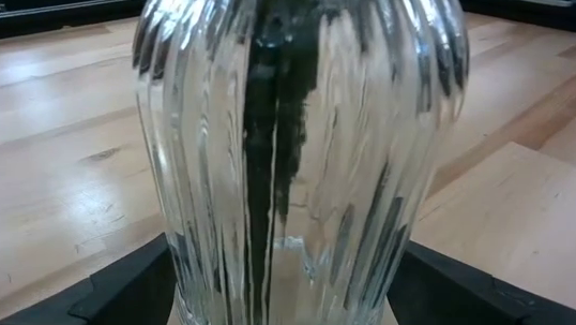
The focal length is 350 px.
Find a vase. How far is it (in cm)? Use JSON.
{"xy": [301, 84], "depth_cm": 5.6}
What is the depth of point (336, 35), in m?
0.06
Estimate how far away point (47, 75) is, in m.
0.28
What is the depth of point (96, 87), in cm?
26.1
